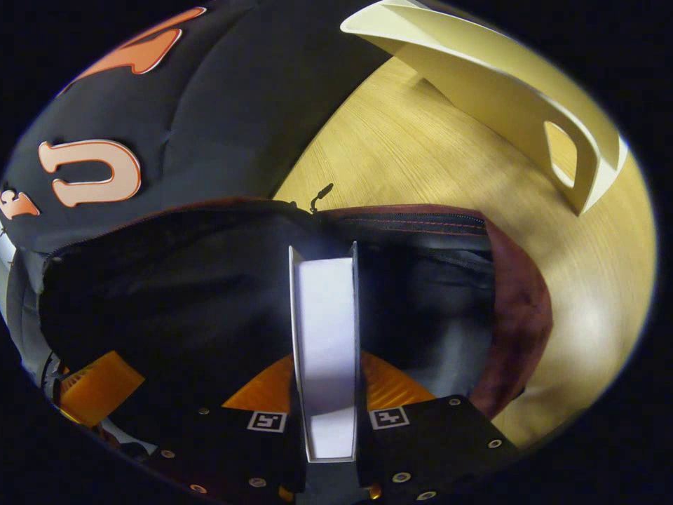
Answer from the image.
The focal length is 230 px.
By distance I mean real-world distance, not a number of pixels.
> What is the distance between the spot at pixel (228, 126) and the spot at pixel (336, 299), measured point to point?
~41.8 centimeters
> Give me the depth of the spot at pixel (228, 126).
~32.6 centimeters
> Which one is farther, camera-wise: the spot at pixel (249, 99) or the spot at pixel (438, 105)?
the spot at pixel (249, 99)
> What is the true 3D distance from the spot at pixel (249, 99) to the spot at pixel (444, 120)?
~31.6 centimeters
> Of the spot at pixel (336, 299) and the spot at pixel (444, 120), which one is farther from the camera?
the spot at pixel (444, 120)
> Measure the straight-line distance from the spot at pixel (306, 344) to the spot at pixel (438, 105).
~33.7 centimeters
